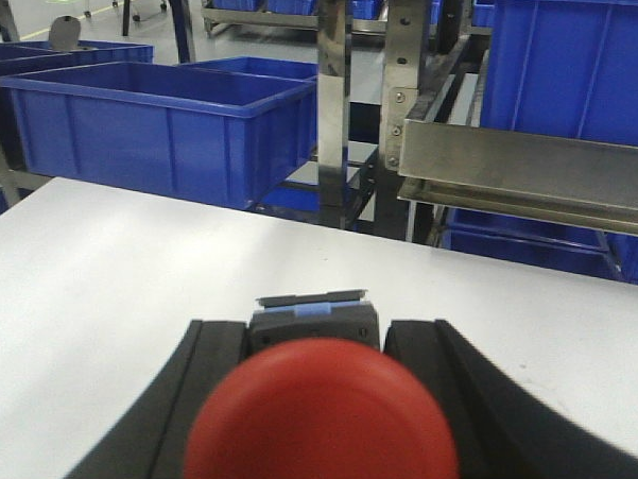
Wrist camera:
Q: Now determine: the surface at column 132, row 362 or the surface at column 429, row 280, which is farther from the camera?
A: the surface at column 429, row 280
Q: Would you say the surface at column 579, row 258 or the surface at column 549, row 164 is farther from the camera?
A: the surface at column 579, row 258
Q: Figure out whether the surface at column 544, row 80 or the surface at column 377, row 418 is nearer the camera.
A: the surface at column 377, row 418
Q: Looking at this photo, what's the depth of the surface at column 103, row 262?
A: 67.6 cm
